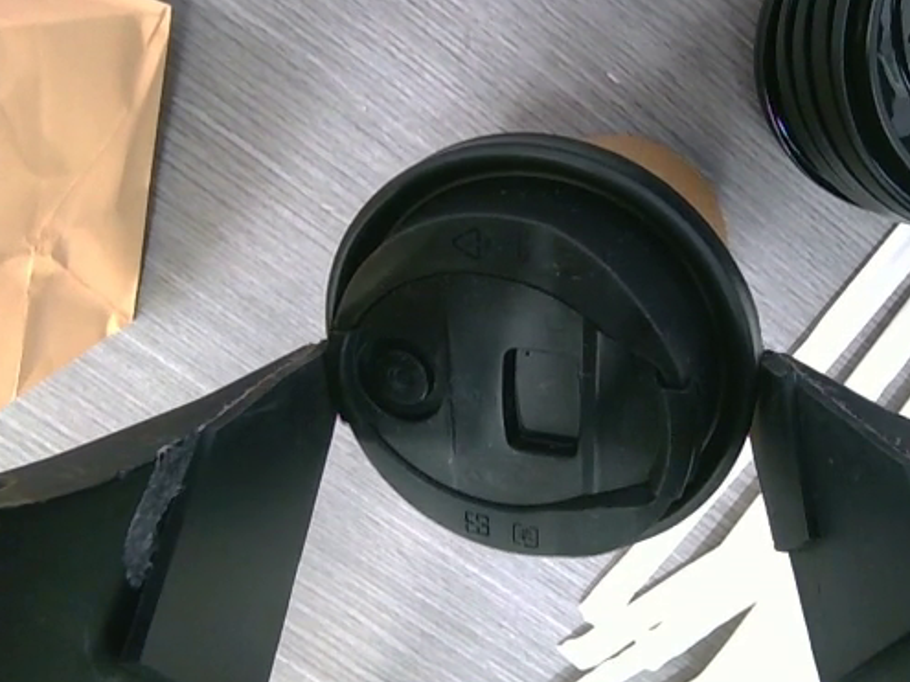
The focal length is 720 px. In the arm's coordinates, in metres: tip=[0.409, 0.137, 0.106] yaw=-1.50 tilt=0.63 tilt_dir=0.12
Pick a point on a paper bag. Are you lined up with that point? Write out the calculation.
Paper bag: pixel (28, 162)
Spot straight below the gripper: (542, 369)
Error right in the image ≈ -0.125 m
Error up in the image ≈ 0.039 m
Image right, in the arm's axes = (cos(yaw), sin(yaw)) = (cos(-1.50), sin(-1.50)) = (0.071, -0.997)
Image up, in the arm's axes = (-sin(yaw), cos(yaw)) = (0.997, 0.071)
Move = error right * image right + error up * image up = -0.125 * (0.071, -0.997) + 0.039 * (0.997, 0.071) = (0.030, 0.127) m
Target = tip + move = (0.409, 0.137) + (0.030, 0.127) = (0.439, 0.264) m
Distance to move = sqrt(0.030^2 + 0.127^2) = 0.130 m
Lined up (within 0.02 m)? 0.130 >= 0.02, so no
